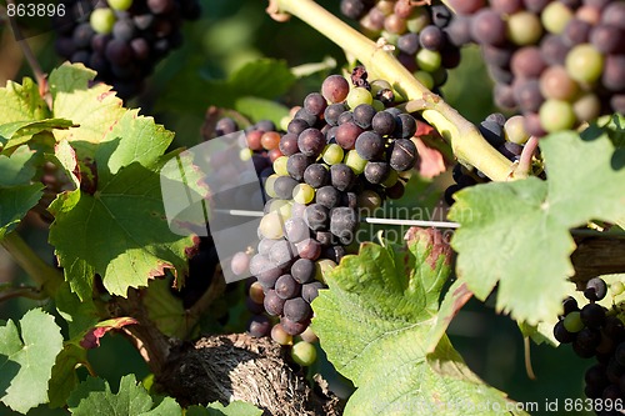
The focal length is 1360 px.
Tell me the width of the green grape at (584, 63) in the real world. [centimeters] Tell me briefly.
The width across the green grape at (584, 63) works out to 1.4cm.
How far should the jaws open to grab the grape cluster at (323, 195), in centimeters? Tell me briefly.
The width across the grape cluster at (323, 195) works out to 6.8cm.
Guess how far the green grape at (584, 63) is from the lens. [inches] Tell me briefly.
The distance from the camera to the green grape at (584, 63) is 19.8in.
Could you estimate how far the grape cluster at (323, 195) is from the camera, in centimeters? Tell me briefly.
The range from the camera to the grape cluster at (323, 195) is 65.7cm.
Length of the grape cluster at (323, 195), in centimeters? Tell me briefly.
The estimate for the length of the grape cluster at (323, 195) is 13.7cm.
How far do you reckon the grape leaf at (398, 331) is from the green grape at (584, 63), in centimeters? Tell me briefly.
As the crow flies, the grape leaf at (398, 331) to the green grape at (584, 63) is 19.5cm.
